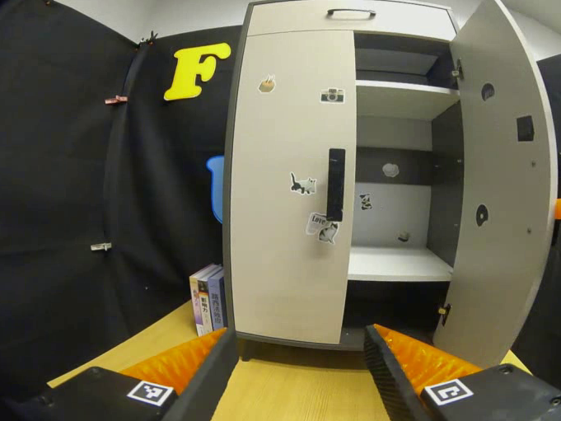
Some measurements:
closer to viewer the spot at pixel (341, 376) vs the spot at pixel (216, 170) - The spot at pixel (341, 376)
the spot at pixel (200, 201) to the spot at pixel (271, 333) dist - 643mm
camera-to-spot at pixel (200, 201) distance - 1006mm
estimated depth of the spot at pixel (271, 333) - 569mm
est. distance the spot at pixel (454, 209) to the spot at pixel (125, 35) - 1594mm
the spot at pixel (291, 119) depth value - 503mm
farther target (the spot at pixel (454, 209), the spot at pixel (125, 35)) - The spot at pixel (125, 35)
